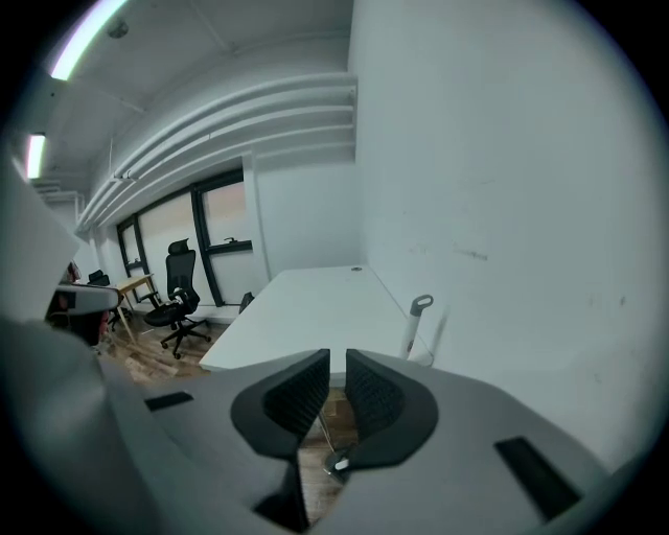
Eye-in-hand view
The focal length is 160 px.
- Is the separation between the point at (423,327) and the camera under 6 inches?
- No.
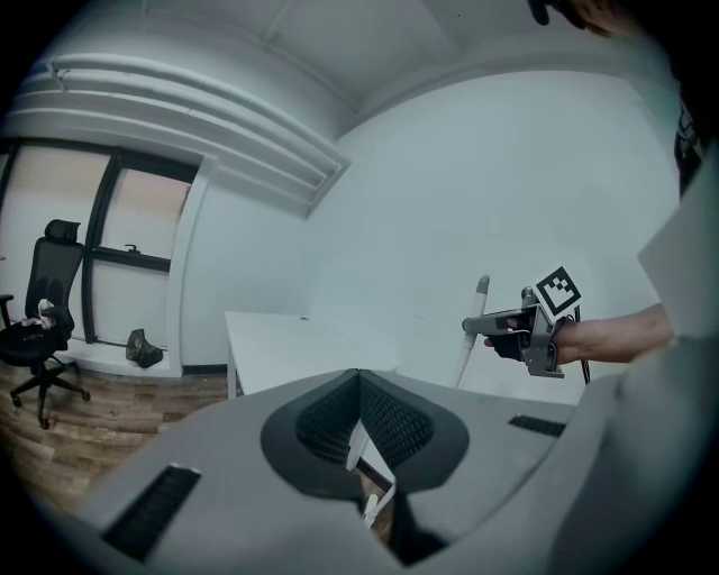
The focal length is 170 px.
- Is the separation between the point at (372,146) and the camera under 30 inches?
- No.
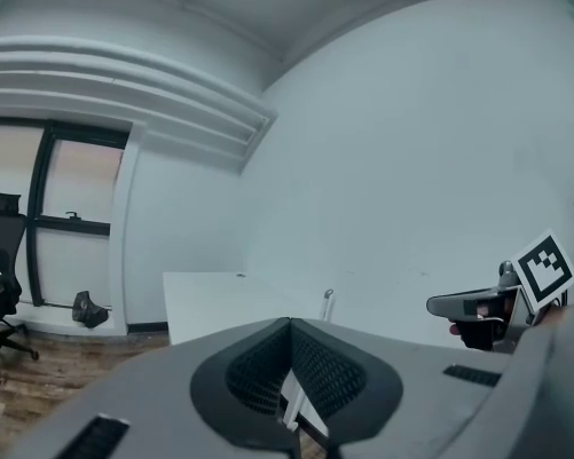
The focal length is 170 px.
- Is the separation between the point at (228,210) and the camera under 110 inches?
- Yes.
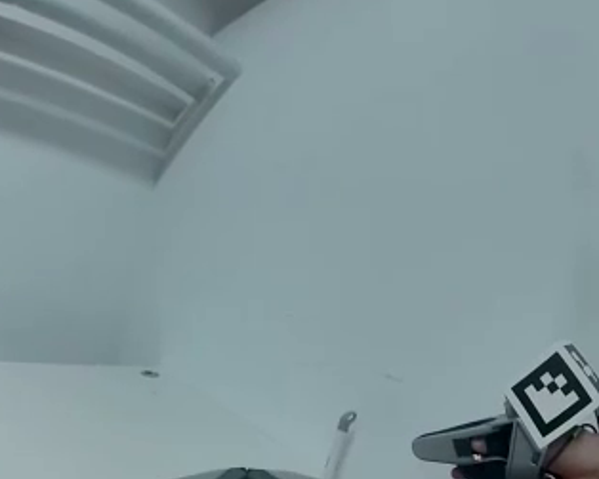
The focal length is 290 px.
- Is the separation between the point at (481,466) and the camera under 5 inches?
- No.
